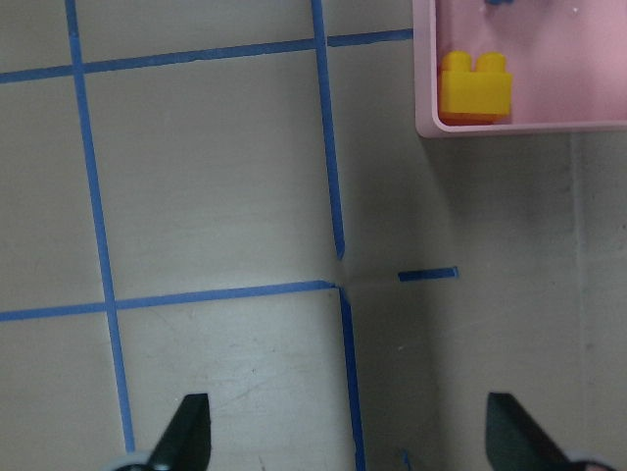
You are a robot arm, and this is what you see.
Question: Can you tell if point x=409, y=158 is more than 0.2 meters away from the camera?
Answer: yes

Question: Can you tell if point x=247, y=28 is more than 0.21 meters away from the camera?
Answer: yes

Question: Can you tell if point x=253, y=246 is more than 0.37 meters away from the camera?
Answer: yes

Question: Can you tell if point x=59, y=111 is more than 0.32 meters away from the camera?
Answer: yes

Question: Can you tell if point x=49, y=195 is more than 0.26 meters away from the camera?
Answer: yes

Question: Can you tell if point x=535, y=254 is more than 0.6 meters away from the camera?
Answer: no

